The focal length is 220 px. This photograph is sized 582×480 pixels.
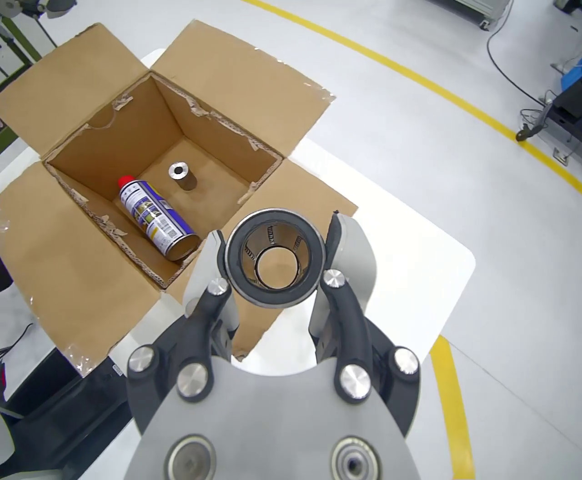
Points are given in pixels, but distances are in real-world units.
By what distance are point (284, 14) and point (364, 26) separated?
668 mm

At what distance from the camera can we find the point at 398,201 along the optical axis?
0.454 m

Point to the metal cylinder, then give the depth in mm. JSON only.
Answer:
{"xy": [182, 177], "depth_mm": 414}

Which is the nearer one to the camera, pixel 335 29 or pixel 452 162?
pixel 452 162

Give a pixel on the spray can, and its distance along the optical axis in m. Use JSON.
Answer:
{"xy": [154, 218], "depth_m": 0.372}

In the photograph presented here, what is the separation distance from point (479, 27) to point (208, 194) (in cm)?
293.0

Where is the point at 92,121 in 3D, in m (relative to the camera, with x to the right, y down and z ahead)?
(-0.308, -0.176, 0.338)

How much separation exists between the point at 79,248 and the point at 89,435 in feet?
2.300

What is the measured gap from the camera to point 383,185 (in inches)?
46.82

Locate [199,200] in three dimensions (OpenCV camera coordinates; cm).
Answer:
(-17.3, -6.1, 45.4)

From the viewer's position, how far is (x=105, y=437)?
52.7cm

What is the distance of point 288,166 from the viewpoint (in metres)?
0.300

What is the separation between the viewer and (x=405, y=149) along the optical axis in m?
1.268

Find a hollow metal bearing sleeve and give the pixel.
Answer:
(276, 256)

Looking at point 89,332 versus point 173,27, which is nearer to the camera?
point 89,332

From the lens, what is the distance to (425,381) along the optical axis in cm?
86.8

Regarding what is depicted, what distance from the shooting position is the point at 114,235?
282 mm

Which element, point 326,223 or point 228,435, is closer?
point 228,435

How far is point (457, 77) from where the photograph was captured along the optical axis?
1.471 m

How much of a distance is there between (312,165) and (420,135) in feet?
4.020
